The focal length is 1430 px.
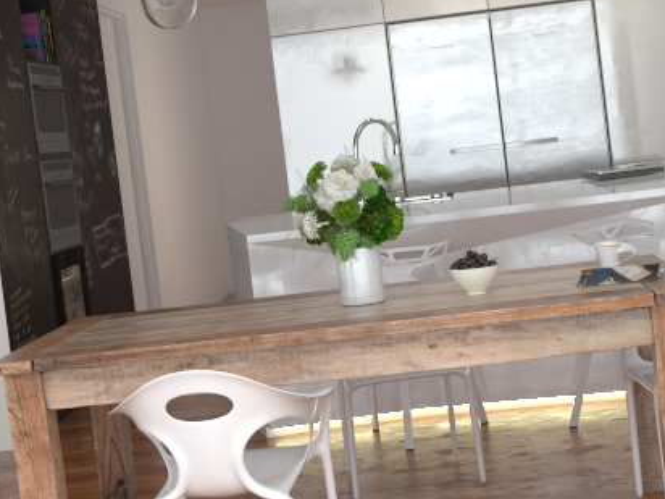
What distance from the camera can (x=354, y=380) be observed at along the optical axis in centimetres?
485

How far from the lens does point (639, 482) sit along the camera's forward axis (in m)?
4.49

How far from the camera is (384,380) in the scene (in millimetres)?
4860

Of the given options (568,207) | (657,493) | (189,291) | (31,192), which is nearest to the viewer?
(657,493)

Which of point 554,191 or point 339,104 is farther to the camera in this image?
point 339,104

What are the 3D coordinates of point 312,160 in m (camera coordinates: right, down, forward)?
(-0.11, -0.49, 7.84)

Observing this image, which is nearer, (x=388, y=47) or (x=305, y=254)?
(x=305, y=254)

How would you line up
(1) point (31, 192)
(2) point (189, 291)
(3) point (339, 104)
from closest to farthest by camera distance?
(1) point (31, 192) → (3) point (339, 104) → (2) point (189, 291)

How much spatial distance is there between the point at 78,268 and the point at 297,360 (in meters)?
4.11

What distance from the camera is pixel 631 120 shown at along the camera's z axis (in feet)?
25.2

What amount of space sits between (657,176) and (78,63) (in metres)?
3.59

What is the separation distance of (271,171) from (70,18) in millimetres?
4505

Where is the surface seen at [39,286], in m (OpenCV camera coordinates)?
(-1.44, 0.18, 7.03)

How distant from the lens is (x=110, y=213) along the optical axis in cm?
859

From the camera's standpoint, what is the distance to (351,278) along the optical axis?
13.7 ft

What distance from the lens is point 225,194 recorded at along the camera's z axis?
12.5 metres

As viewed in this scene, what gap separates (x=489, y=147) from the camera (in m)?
7.70

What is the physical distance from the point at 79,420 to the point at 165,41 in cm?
451

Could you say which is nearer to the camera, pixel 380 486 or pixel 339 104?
pixel 380 486

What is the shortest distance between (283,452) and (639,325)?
100 centimetres

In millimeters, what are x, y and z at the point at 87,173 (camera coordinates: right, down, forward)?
(-1397, -435, 8167)

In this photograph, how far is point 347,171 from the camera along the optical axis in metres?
4.21

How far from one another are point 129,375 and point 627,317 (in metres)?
1.33
